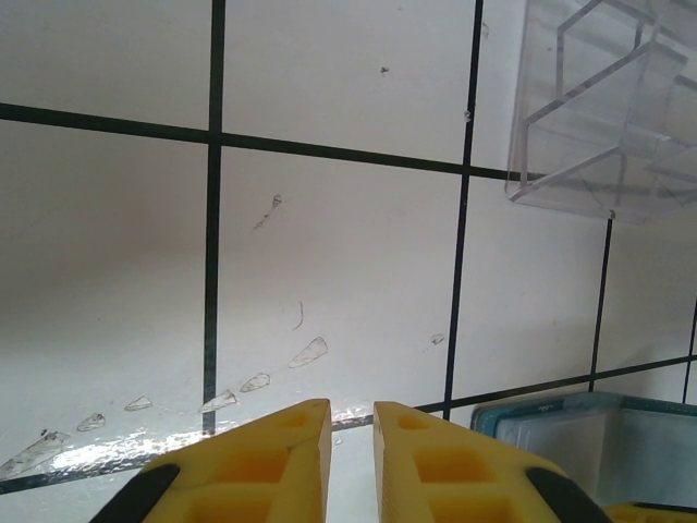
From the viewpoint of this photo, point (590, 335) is 8.9 inches away.
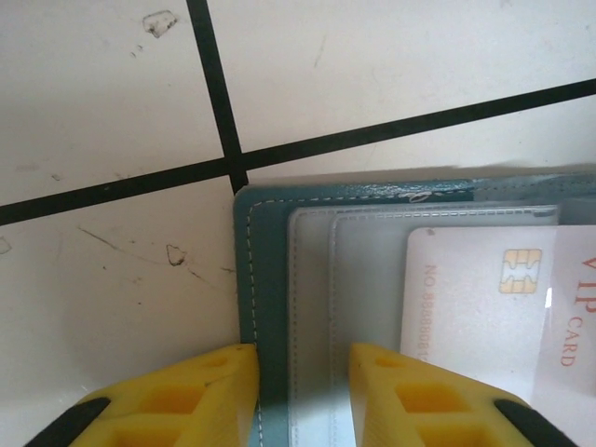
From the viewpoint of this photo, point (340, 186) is 3.4 inches away.
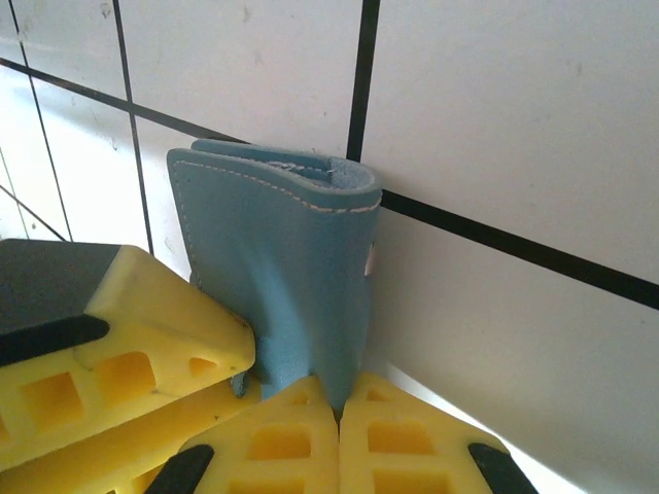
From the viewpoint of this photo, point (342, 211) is 2.5 inches away.
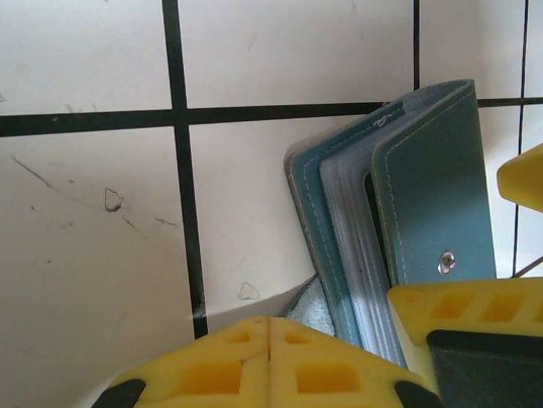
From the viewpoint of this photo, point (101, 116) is 3.3 inches away.
